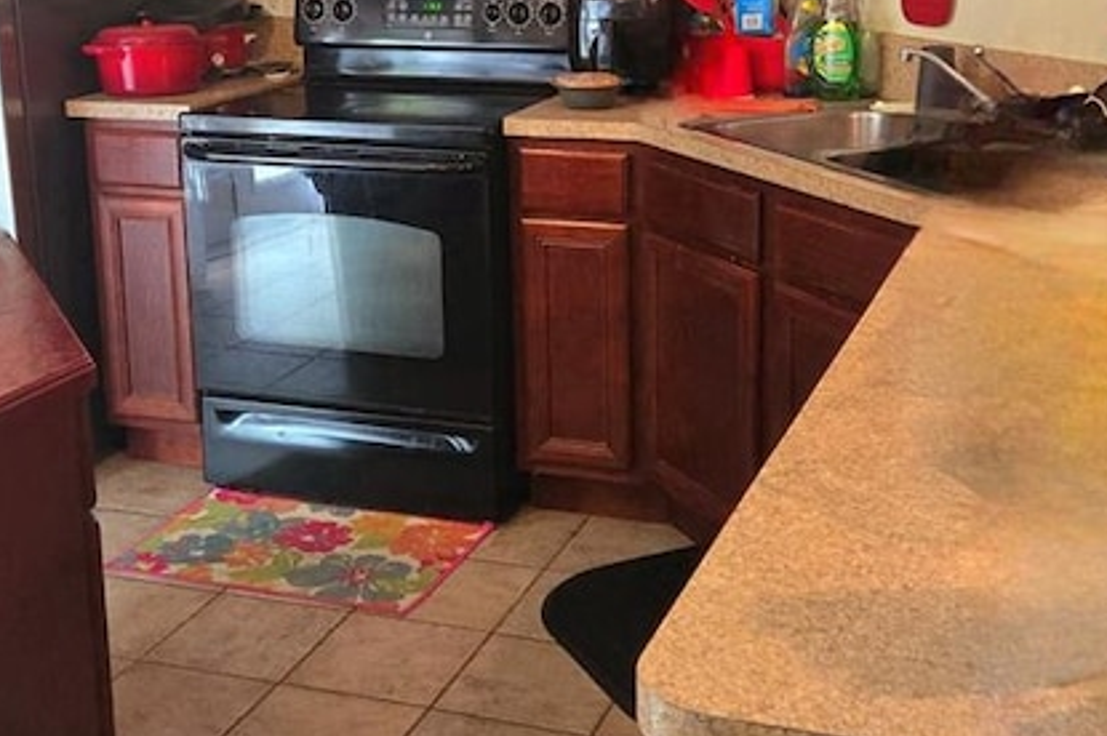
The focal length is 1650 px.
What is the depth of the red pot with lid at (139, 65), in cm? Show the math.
Endpoints: (90, 63), (209, 53)
Actual span ≈ 27.6 cm
Span in pixels = √((209 − 90)² + (63 − 53)²) = 119 px
Distance from the camera = focal length × actual span ÷ span in pixels = 1650 × 27.6 ÷ 119 = 382.7 cm
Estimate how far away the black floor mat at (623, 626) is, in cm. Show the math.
Endpoints: (699, 545), (628, 718)
Actual span ≈ 33.0 cm
Span in pixels = √((699 − 628)² + (718 − 545)²) = 187 px
Distance from the camera = focal length × actual span ÷ span in pixels = 1650 × 33.0 ÷ 187 = 291.2 cm
